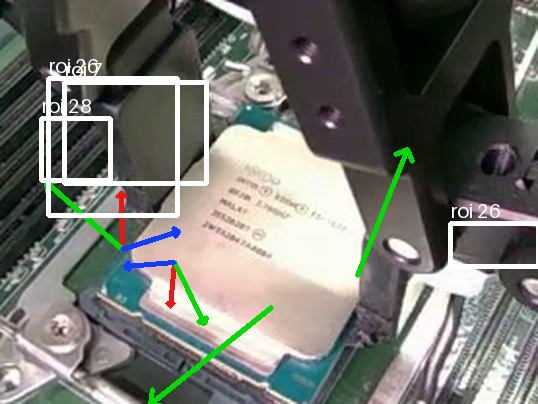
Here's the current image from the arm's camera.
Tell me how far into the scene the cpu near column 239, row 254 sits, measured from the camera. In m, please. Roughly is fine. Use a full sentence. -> The depth of the cpu near column 239, row 254 is 0.15 m.
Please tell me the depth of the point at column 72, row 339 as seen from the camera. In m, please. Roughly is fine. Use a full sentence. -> The point at column 72, row 339 appears at a camera distance of 0.15 m.
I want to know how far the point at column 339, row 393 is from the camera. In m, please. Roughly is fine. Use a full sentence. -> The point at column 339, row 393 lies at roughly 0.14 m from the camera.
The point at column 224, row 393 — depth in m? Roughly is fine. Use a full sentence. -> From where the picture was taken, the point at column 224, row 393 is about 0.14 m away.
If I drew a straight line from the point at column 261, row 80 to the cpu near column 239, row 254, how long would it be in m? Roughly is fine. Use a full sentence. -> A straight line from the point at column 261, row 80 to the cpu near column 239, row 254 would be 0.05 m long.
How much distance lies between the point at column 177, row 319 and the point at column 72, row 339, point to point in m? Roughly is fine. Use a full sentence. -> The distance separating the point at column 177, row 319 and the point at column 72, row 339 is roughly 0.02 m.
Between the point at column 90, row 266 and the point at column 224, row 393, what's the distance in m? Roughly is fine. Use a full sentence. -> The 3D distance between the point at column 90, row 266 and the point at column 224, row 393 comes to 0.04 m.
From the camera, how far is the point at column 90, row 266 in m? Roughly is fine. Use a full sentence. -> The point at column 90, row 266 sits 0.16 m from the camera.
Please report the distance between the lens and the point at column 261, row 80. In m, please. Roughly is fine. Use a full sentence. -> The range from the camera to the point at column 261, row 80 is 0.18 m.
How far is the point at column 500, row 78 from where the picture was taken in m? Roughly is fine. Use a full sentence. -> The camera depth at the point at column 500, row 78 is 0.11 m.
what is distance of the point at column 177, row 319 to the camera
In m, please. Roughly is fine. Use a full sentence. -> Along the camera's viewing axis, the point at column 177, row 319 is 0.15 m out.
